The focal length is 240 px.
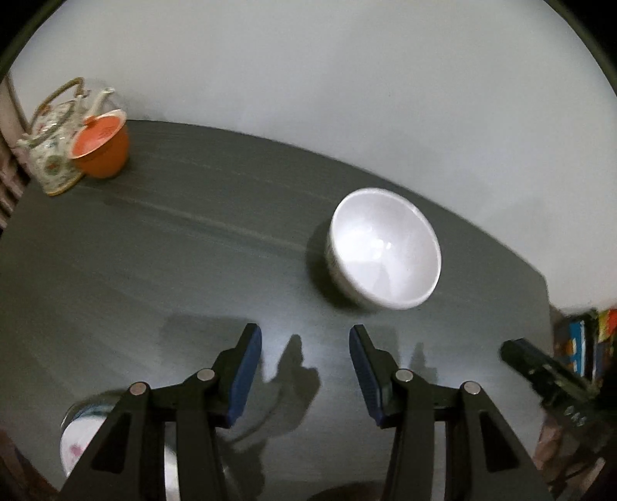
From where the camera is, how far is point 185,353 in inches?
6.59

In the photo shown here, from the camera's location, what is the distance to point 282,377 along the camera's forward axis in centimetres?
17.8

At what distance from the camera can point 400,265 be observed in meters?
0.213

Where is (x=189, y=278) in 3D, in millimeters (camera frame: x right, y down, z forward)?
(-105, 13, 192)

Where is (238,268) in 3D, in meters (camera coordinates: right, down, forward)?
(-0.061, 0.005, 0.205)

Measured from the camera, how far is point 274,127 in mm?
283

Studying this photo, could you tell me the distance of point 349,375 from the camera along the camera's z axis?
189mm

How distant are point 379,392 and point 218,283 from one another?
0.545 ft

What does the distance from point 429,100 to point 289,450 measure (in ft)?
1.266

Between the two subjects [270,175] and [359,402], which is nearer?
[359,402]

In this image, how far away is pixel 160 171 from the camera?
228 millimetres

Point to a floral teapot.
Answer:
[54, 143]

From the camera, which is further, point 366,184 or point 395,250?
point 366,184

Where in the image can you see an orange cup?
(102, 145)

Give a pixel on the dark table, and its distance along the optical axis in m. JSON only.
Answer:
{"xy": [174, 251], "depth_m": 0.197}

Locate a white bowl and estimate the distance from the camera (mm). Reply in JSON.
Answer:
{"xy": [384, 249], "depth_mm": 228}

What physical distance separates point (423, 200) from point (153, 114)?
0.439m

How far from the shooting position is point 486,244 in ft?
0.982

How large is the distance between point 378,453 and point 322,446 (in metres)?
0.058

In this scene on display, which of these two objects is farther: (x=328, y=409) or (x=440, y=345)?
(x=440, y=345)

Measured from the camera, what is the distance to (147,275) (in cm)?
18.3
